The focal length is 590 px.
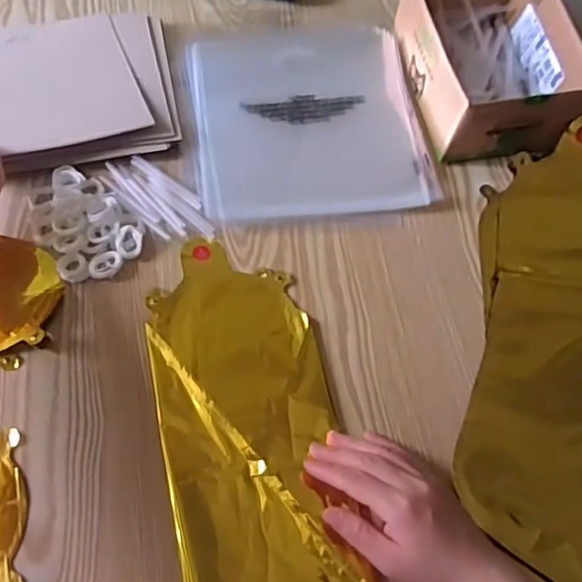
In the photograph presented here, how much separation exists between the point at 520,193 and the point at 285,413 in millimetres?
313

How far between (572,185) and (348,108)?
221 mm

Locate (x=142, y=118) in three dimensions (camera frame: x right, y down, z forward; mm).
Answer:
(-142, -160, 577)

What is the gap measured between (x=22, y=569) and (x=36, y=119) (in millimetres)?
409

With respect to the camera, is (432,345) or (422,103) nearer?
(432,345)

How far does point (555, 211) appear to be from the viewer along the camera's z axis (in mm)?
591

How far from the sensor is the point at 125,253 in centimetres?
51.2

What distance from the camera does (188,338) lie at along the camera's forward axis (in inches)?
19.08

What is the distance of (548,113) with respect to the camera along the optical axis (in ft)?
1.888

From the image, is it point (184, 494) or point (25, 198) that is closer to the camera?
point (184, 494)

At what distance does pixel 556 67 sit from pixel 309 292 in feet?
1.072

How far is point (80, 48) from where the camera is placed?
61.3 centimetres

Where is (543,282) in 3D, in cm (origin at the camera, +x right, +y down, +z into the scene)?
(21.7, -0.4, 54.9)

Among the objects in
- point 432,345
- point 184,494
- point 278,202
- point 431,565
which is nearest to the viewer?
point 431,565

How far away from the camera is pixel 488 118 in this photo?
0.570 meters

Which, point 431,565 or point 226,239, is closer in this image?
point 431,565

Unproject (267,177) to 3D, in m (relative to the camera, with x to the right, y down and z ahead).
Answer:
(-0.024, -0.104, 0.575)

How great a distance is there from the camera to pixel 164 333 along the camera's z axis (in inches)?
19.03

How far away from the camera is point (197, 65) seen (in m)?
0.626

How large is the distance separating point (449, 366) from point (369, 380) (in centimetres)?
6.9

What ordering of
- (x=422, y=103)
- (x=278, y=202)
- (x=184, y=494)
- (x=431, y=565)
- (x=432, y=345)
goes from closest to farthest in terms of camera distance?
(x=431, y=565)
(x=184, y=494)
(x=432, y=345)
(x=278, y=202)
(x=422, y=103)

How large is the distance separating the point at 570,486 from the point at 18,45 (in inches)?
25.32

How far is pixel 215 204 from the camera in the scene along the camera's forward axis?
55.0 centimetres
